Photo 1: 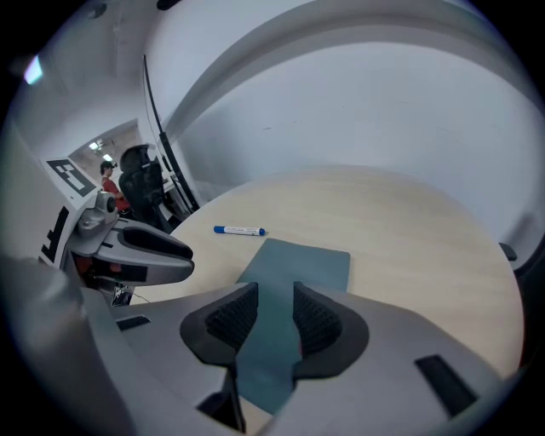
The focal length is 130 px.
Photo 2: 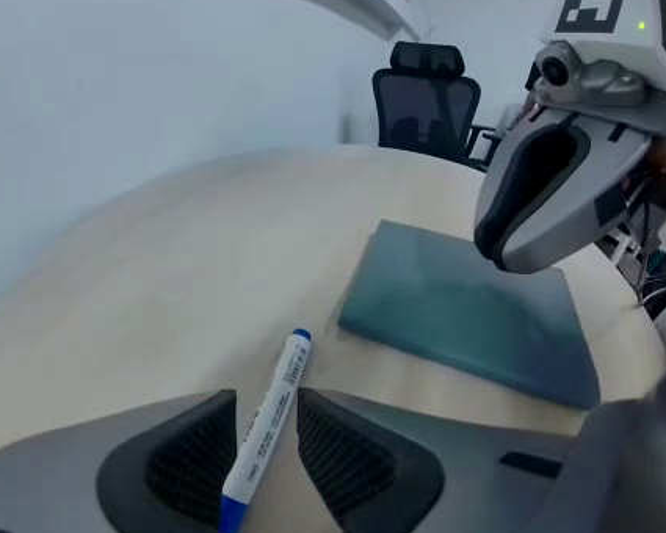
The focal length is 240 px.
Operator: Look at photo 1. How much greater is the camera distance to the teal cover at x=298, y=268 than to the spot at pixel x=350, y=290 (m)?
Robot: 0.041 m.
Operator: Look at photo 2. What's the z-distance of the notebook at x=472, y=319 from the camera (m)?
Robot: 0.182 m.
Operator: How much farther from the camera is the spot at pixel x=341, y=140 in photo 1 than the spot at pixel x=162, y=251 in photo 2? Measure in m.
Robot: 0.301 m.
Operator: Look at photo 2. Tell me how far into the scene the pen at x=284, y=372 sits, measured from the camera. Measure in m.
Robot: 0.131 m.
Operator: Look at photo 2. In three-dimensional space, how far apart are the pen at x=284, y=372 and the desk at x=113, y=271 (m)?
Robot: 0.256 m.
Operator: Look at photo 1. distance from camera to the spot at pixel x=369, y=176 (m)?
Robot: 0.432 m.
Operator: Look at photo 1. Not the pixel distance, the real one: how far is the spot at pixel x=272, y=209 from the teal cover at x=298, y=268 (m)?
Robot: 0.209 m.
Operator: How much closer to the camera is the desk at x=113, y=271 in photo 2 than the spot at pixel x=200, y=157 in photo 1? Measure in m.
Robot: 1.145 m.
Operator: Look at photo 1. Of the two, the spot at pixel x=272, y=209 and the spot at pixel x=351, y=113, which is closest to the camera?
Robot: The spot at pixel x=272, y=209.
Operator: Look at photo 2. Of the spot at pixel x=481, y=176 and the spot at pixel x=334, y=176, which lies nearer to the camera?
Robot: The spot at pixel x=334, y=176.
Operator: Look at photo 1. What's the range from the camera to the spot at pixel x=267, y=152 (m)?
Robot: 0.834 m.
